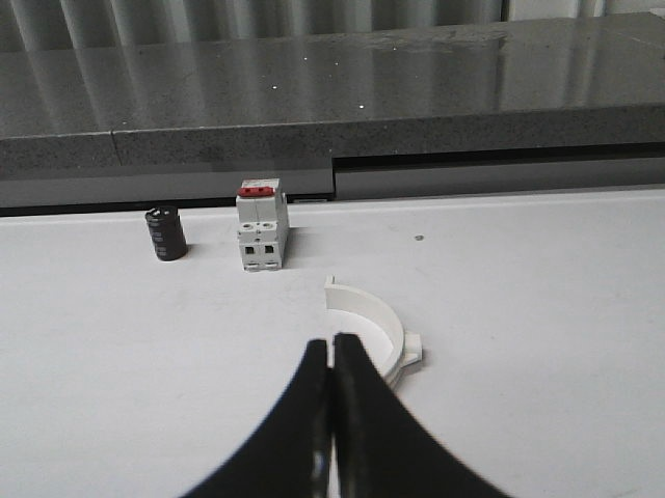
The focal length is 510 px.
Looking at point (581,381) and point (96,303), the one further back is point (96,303).
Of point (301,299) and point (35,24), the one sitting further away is point (35,24).
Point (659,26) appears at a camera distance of 33.9 in.
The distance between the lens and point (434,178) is 22.4 in.
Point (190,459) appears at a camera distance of 11.8 in.
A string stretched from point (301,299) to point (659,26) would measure 32.5 in.
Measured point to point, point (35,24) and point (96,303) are 37.6 in apart.
